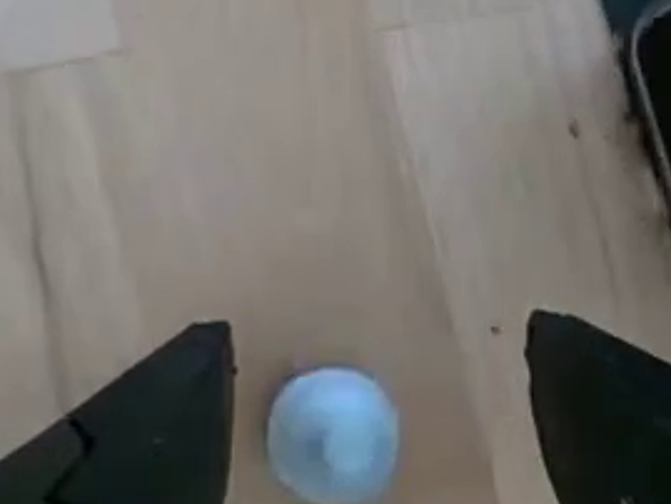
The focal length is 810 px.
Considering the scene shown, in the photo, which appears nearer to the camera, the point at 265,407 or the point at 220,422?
the point at 220,422

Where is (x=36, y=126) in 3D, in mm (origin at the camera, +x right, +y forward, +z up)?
(-54, 140, 22)

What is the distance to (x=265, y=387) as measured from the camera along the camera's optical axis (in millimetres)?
140

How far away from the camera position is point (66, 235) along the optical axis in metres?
0.139

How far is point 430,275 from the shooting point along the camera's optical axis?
146 millimetres

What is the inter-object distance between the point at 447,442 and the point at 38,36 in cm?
10.3

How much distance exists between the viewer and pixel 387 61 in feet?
0.492

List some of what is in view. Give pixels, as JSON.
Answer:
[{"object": "white cap", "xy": [333, 432]}]

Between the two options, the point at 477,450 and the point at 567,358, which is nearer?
the point at 567,358

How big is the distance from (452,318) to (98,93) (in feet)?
0.246

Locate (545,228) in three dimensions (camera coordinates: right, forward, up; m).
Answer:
(0.038, 0.149, 0.005)

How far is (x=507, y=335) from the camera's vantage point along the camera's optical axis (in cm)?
14.6

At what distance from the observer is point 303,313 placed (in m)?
0.142

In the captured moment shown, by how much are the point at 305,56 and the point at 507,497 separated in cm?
8.6

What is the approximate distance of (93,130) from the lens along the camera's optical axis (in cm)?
14.2

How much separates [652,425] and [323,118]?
8.6cm

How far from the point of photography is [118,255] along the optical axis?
140 millimetres
